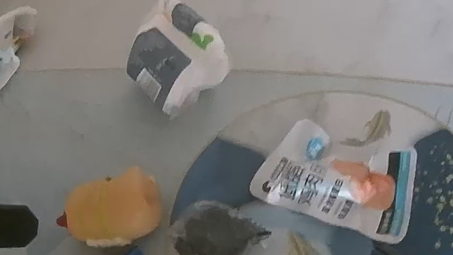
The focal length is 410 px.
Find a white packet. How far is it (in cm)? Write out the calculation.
Position in the image: (345, 200)
Endpoints: (266, 159), (411, 199)
Span in pixels = √((411 - 266)² + (199 - 159)²) = 150 px
Physical span ≈ 10.8 cm
Distance = focal length × physical span / span in pixels = 410 × 10.8 / 150 = 29.5 cm
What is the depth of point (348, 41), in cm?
39.7
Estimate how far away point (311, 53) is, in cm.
39.0
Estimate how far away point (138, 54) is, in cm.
35.5
